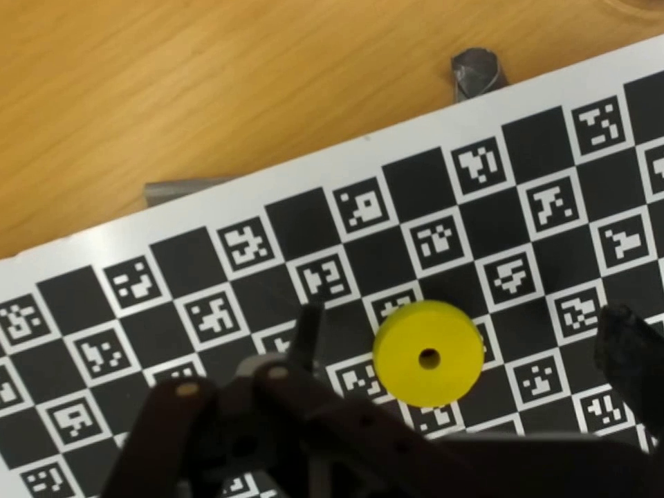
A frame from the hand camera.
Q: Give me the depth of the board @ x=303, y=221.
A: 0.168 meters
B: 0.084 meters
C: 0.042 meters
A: A
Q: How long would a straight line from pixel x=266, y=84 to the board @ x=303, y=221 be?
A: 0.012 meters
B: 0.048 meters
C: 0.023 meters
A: B
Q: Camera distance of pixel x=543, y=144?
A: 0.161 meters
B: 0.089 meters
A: A
